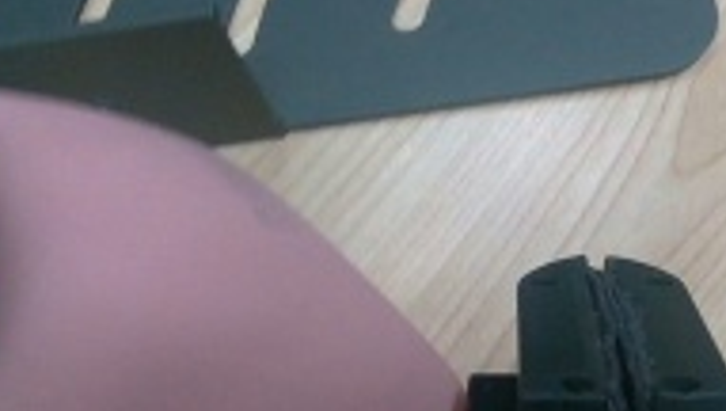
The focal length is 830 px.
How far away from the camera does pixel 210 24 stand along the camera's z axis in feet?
0.54

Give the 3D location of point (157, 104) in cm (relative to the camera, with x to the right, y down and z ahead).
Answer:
(-4.1, -2.0, 18.6)

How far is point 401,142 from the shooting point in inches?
7.36

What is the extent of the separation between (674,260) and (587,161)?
0.03m

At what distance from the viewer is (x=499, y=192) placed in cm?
17.5

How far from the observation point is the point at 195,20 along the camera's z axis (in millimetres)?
164

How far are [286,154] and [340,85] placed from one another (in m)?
0.02

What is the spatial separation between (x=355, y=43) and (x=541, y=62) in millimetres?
45

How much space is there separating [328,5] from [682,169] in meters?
0.09

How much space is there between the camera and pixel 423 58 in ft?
0.64

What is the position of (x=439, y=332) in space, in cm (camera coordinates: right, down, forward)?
(1.5, 2.5, 16.2)

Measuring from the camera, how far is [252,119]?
190 mm

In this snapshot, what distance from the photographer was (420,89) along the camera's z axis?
19.1 centimetres

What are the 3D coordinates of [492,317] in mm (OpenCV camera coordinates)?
(26, 22, 161)

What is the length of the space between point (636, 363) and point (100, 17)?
0.599 feet

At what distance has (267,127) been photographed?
0.632ft

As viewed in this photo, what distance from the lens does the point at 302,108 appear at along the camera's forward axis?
19.7 cm
